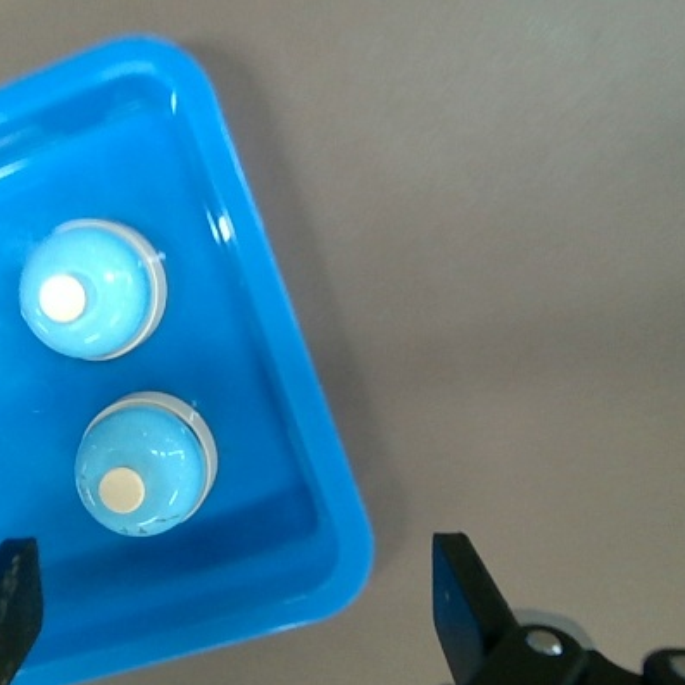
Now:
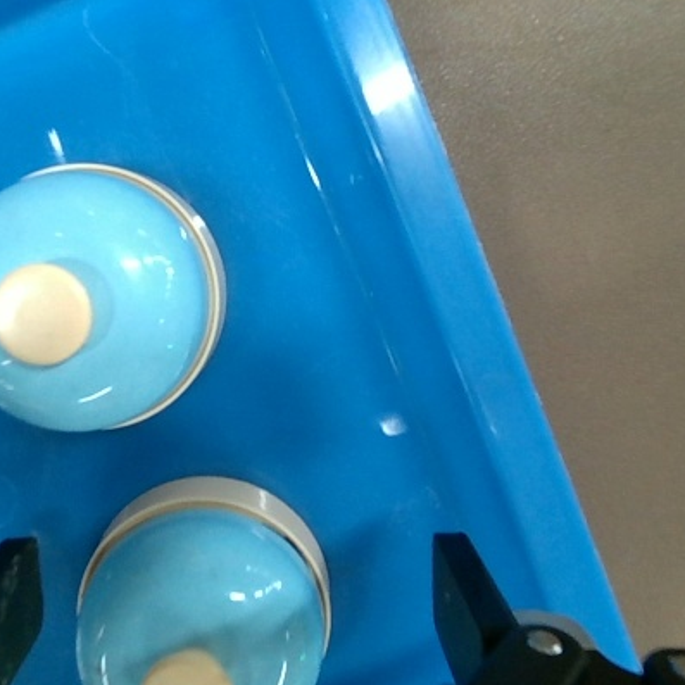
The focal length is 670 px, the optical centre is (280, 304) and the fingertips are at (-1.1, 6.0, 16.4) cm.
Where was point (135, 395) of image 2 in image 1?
[110, 341]
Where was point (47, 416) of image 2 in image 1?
[66, 348]
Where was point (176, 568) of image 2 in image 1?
[125, 432]
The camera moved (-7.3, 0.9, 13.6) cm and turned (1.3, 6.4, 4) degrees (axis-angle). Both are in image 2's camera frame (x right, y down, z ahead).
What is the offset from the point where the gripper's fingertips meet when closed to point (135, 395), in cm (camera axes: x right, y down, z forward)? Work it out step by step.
Match in image 1: (110, 341)
Lens distortion: small
Without the rotation = (110, 341) rotated by (-1.3, -6.4, -4) degrees = (31, 373)
Disparity in x = 31 - 135 = -104 px
Pixels from centre = 31 - 280 = -249 px
Depth = (focal length * move right - pixels from centre * move ahead) / disparity = (670 * (-7.3) - (-249) * 13.6) / (-104) = (-4891 - (-3386.4)) / (-104) = -1504.6 / (-104) = 14.5 cm
Right of the camera = (x - centre x) * depth / focal length = (135 - 280) * 14.5 / 670 = -3.1 cm
Down from the camera = (y - centre y) * depth / focal length = (395 - 304) * 14.5 / 670 = 2.0 cm
From the fingertips = (right, down, depth) - fingertips = (-3.1, 2.0, 14.5) - (-1.1, 6.0, 16.4) = (-2.0, -4.0, -1.9) cm
Is that point where the fingertips would close? no
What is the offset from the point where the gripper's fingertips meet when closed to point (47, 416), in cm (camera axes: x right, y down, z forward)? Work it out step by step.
Match in image 1: (66, 348)
Lens distortion: small
Without the rotation = (66, 348) rotated by (-1.3, -6.4, -4) degrees = (-16, 384)
Disparity in x = -16 - 47 = -63 px
Pixels from centre = -16 - 280 = -296 px
Depth = (focal length * move right - pixels from centre * move ahead) / disparity = (670 * (-7.3) - (-296) * 13.6) / (-63) = (-4891 - (-4025.6)) / (-63) = -865.4 / (-63) = 13.7 cm
Right of the camera = (x - centre x) * depth / focal length = (47 - 280) * 13.7 / 670 = -4.8 cm
Down from the camera = (y - centre y) * depth / focal length = (416 - 304) * 13.7 / 670 = 2.3 cm
From the fingertips = (right, down, depth) - fingertips = (-4.8, 2.3, 13.7) - (-1.1, 6.0, 16.4) = (-3.7, -3.7, -2.7) cm
Is that point where the fingertips would close? no
